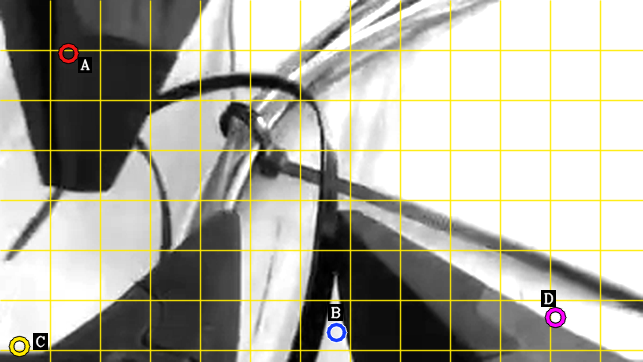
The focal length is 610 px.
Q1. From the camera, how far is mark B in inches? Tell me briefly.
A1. The distance from the camera to mark B is 6.0 inches.

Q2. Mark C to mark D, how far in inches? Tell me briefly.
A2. The distance of mark C from mark D is about 5.2 inches.

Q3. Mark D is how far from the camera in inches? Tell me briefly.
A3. The range from the camera to mark D is 6.4 inches.

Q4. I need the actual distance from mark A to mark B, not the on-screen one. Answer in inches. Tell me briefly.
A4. The direct distance between mark A and mark B works out to 3.6 inches.

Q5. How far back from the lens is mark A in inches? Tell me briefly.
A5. Looking through the camera, mark A is about 5.0 inches away.

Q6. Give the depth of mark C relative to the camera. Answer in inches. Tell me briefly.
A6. Relative to the camera, mark C sits at a depth of 5.4 inches.

